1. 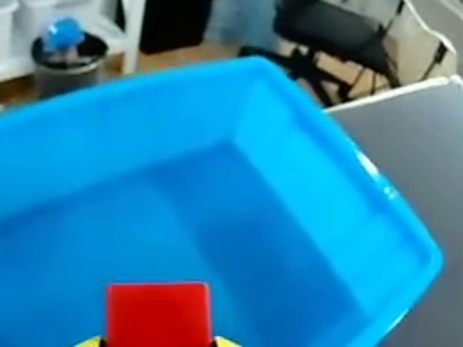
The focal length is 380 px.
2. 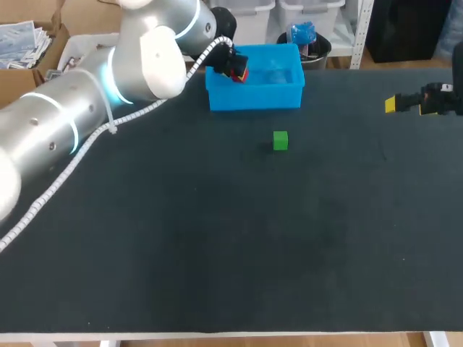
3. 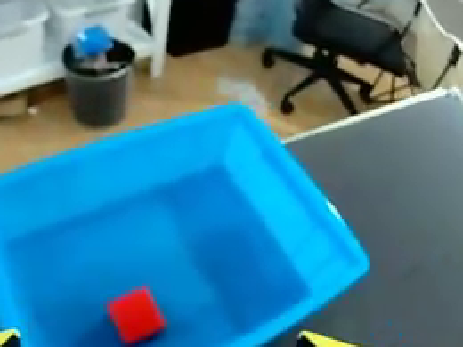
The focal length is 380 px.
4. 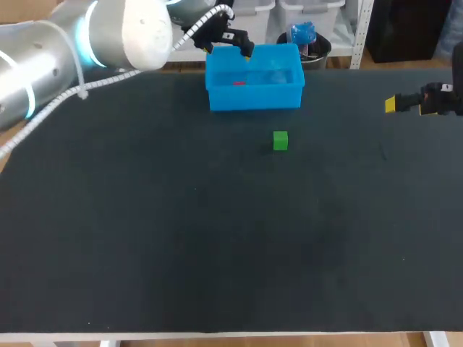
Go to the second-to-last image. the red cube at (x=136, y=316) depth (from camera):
22.4 cm
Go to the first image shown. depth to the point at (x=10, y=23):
99.0 cm
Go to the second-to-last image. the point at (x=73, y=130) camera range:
130.4 cm
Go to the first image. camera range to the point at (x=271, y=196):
26.0 cm
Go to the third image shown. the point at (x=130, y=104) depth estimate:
141.1 cm
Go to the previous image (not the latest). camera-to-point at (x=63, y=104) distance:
137.4 cm
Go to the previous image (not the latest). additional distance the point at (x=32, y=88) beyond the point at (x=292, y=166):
101.2 cm
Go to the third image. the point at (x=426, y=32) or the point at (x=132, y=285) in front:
the point at (x=132, y=285)
